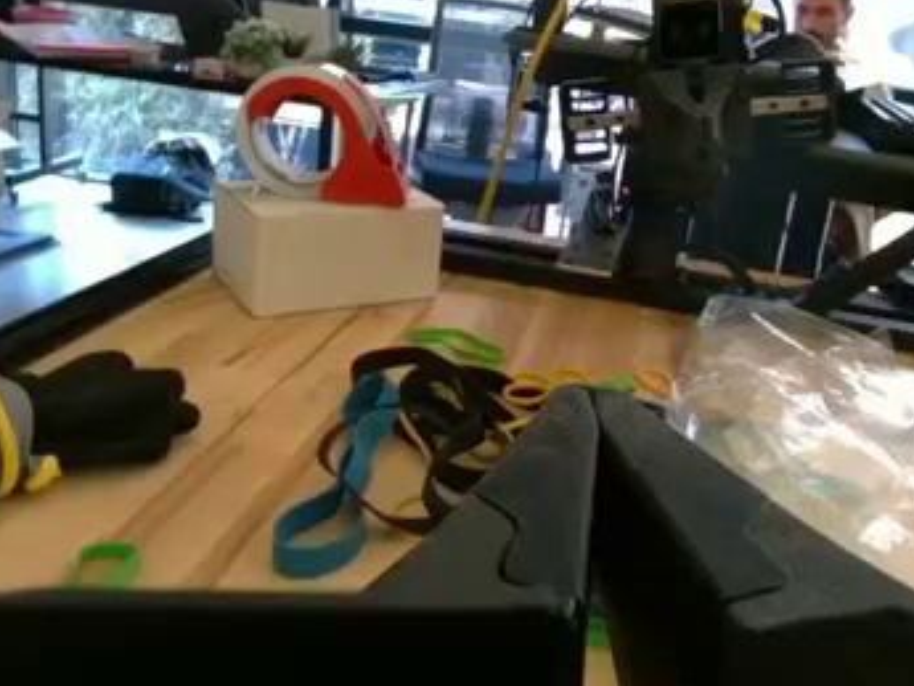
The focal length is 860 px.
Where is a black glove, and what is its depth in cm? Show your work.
Location: (115, 411)
Opposite edges: (35, 430), (184, 391)
Apparent span = √((184 - 35)² + (430 - 391)²) = 154 px
Physical span ≈ 7.3 cm
Depth = focal length × physical span / apparent span = 860 × 7.3 / 154 = 40.8 cm
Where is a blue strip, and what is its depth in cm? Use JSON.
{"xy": [303, 562], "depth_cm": 36.5}
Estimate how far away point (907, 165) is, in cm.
86.3
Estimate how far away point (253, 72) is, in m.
2.16
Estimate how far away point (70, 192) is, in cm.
383.9
